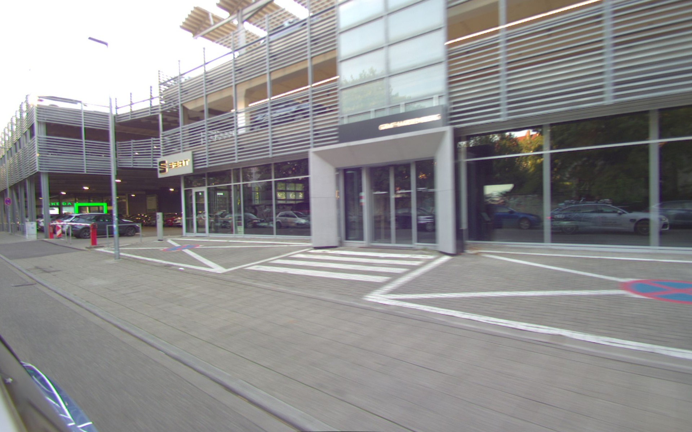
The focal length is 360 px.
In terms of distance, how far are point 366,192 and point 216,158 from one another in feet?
30.6

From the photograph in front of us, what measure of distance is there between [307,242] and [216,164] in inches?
278

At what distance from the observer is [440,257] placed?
8643 millimetres

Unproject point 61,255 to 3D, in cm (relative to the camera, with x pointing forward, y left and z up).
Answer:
(1476, 1147, -163)

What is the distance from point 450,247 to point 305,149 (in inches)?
256

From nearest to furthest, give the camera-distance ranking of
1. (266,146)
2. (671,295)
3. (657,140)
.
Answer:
(671,295)
(657,140)
(266,146)

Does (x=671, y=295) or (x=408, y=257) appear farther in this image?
(x=408, y=257)

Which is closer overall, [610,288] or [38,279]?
[610,288]

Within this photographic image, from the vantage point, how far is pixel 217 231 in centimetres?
2018

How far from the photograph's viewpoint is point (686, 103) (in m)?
7.93

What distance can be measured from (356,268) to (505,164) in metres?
5.15

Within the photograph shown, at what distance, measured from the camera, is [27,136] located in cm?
2712

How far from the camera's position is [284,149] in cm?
1353

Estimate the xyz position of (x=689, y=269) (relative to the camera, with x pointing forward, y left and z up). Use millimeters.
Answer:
(6222, -6038, -924)

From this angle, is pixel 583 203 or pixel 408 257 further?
pixel 583 203

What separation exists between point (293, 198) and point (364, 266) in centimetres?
2526

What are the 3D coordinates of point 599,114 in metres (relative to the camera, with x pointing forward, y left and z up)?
(8.51, -6.13, 2.32)

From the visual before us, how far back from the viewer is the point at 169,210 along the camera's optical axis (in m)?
50.0

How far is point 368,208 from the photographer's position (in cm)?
1111

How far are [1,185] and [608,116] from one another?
165ft

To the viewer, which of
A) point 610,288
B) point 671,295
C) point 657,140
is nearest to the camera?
point 671,295

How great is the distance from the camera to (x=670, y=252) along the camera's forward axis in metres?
7.75

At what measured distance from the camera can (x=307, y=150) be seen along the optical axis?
1279 centimetres
